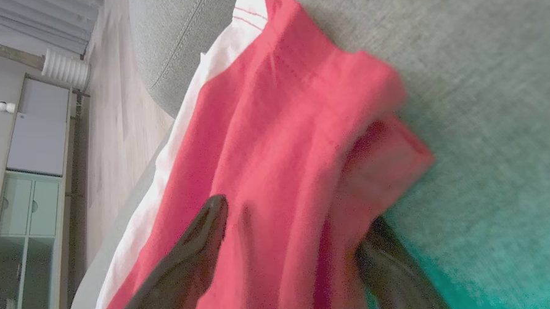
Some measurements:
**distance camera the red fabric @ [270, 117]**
around 11.2 cm

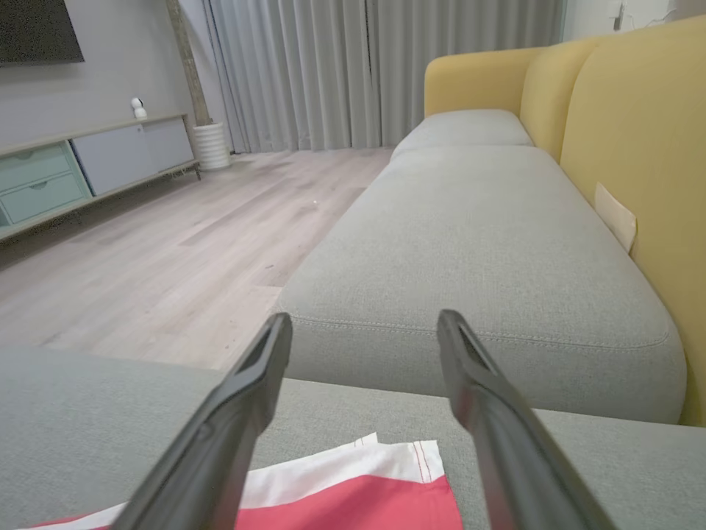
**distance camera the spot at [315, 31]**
around 331.1 cm

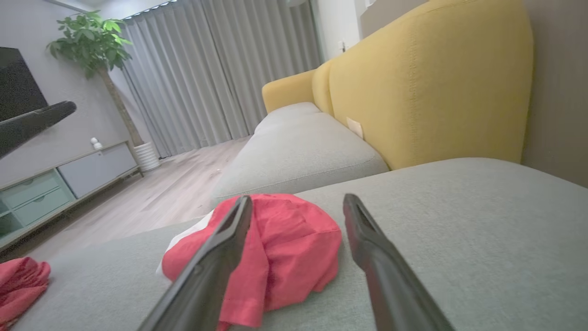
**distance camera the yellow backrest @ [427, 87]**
around 49.4 cm

